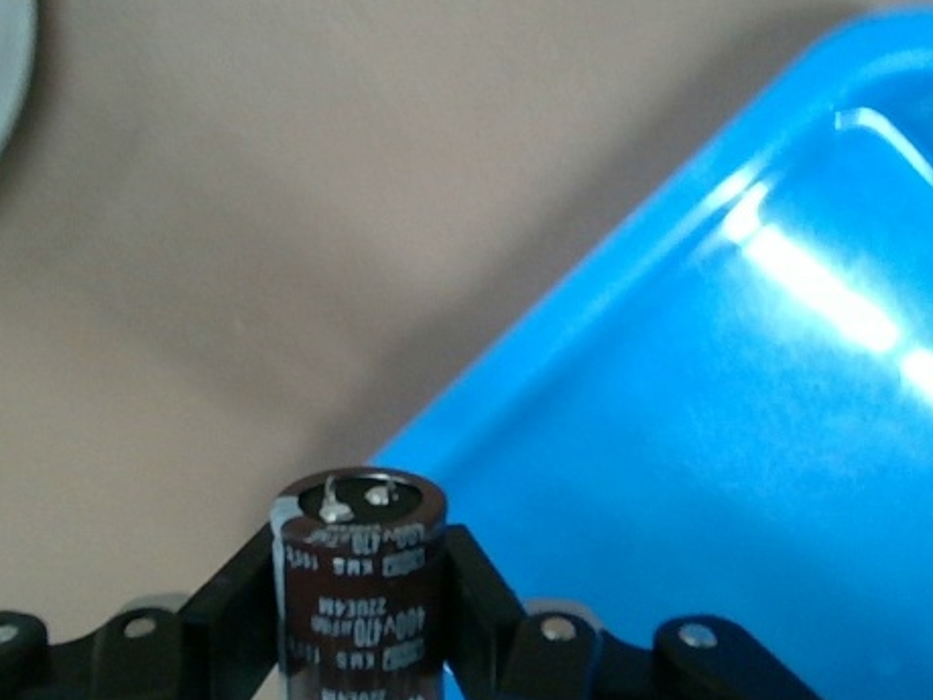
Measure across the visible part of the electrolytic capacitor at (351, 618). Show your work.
Real size: about 2.7 cm
Endpoints: (279, 618), (442, 618)
Apparent size = 442 - 279 = 163 px
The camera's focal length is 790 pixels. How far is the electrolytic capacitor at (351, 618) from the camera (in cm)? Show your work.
Distance from the camera = focal length * real size / apparent size = 790 * 2.7 / 163 = 13.1 cm
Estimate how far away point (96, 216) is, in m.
0.25
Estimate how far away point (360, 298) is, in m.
0.25
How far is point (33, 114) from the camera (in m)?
0.25
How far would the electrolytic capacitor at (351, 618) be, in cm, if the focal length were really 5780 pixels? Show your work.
Distance from the camera = focal length * real size / apparent size = 5780 * 2.7 / 163 = 95.7 cm
